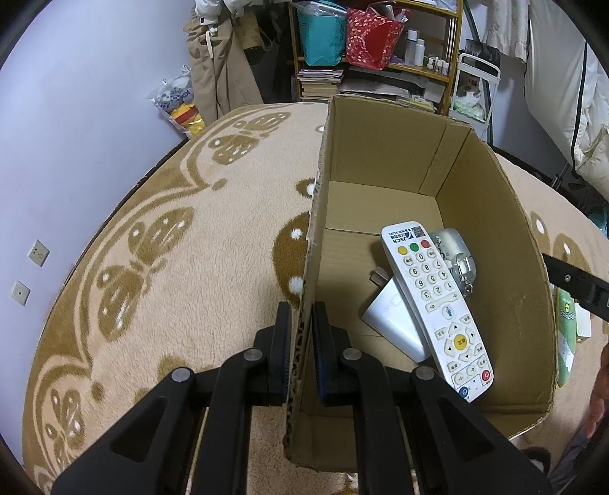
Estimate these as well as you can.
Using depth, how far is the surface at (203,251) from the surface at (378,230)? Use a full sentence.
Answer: A straight line from the surface at (203,251) to the surface at (378,230) would be 7.1 in long.
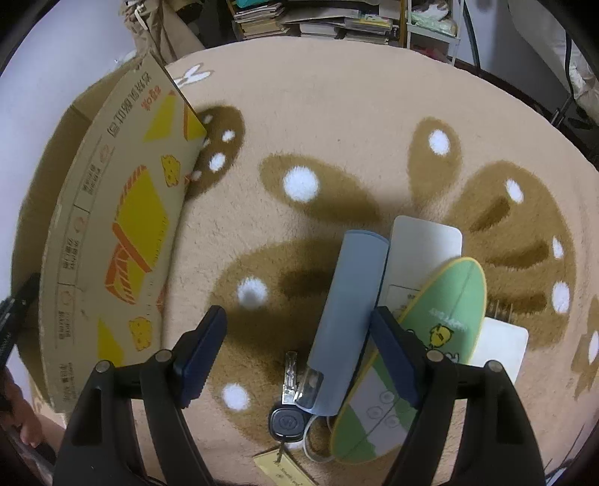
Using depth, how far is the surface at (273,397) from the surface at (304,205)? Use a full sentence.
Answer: A straight line from the surface at (273,397) to the surface at (304,205) would be 5.2 in long.
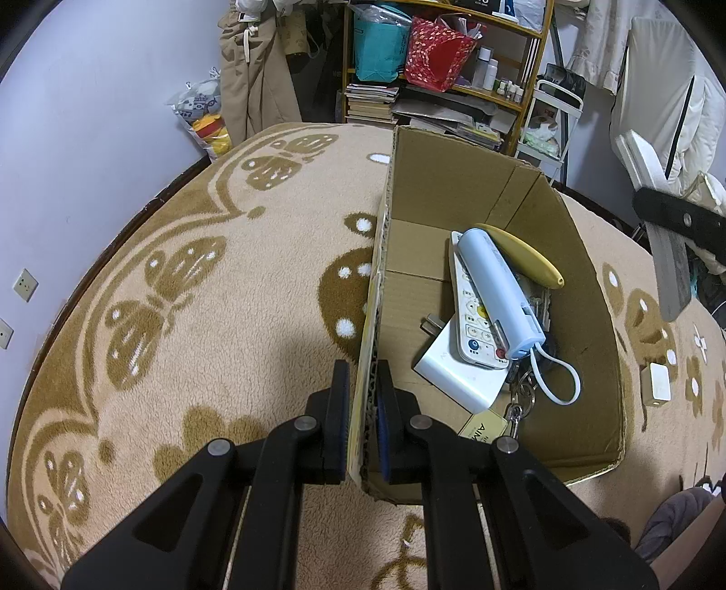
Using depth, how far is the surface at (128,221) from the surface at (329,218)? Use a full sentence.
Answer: A straight line from the surface at (128,221) to the surface at (329,218) would be 40.8 in long.
